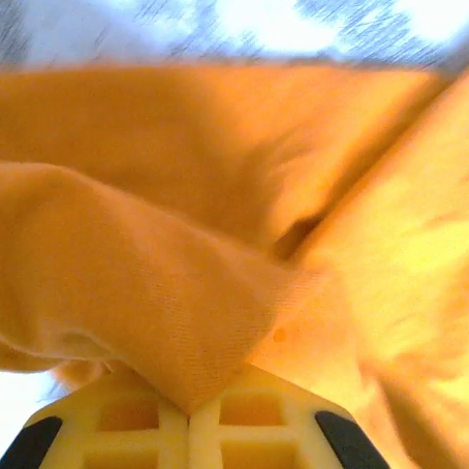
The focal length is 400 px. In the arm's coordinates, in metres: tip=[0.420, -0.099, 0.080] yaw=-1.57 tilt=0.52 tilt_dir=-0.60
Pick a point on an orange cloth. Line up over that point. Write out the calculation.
Orange cloth: at (264, 195)
Where the gripper would land: (135, 306)
Error right in the image ≈ 0.055 m
Error up in the image ≈ 0.042 m
Image right, in the arm's axes = (cos(yaw), sin(yaw)) = (cos(-1.57), sin(-1.57)) = (0.001, -1.000)
Image up, in the arm's axes = (-sin(yaw), cos(yaw)) = (1.000, 0.001)
Move = error right * image right + error up * image up = 0.055 * (0.001, -1.000) + 0.042 * (1.000, 0.001) = (0.042, -0.055) m
Target = tip + move = (0.420, -0.099) + (0.042, -0.055) = (0.462, -0.154) m
Distance to move = sqrt(0.042^2 + (-0.055)^2) = 0.069 m
Lined up before moving (within 0.02 m)? 0.069 >= 0.02, so no
